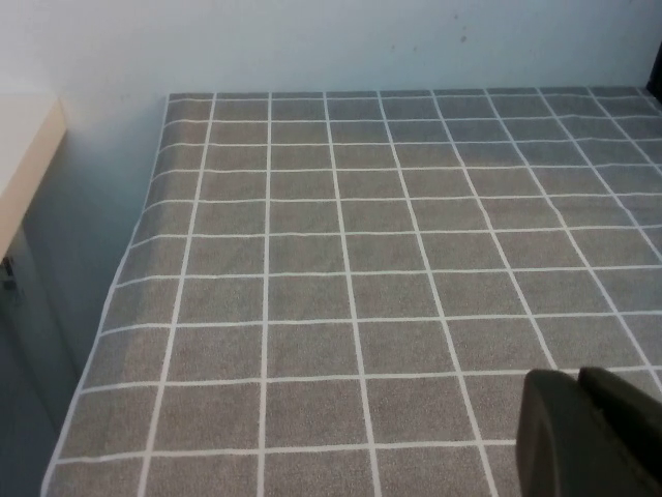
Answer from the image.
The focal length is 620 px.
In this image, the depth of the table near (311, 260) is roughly 38.1 centimeters.
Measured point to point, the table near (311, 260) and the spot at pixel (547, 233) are 15.6 centimeters apart.
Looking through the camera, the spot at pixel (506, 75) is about 56.3 centimeters away.
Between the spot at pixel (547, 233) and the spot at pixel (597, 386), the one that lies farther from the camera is the spot at pixel (547, 233).
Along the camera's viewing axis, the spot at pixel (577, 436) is 8.6 centimeters out.
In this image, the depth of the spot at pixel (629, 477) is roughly 7.6 centimeters.
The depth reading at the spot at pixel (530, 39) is 54.5 centimeters.
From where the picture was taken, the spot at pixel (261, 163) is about 46.6 centimeters away.
